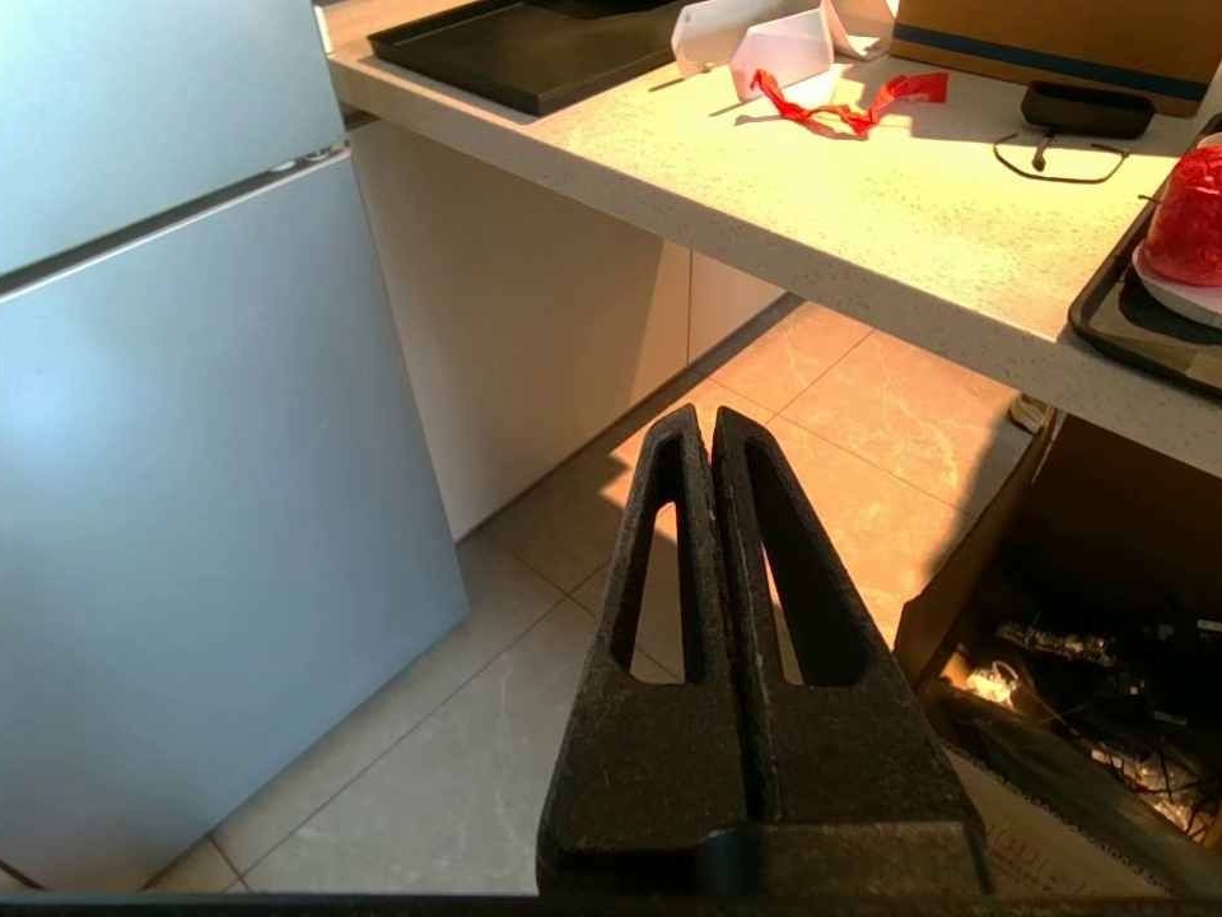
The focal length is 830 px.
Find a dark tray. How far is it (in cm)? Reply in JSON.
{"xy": [530, 52], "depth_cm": 77.2}
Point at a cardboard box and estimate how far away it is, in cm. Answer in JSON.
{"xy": [1147, 49], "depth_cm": 65.8}
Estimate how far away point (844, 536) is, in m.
1.439
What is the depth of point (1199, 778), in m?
1.103
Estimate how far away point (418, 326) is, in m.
1.043
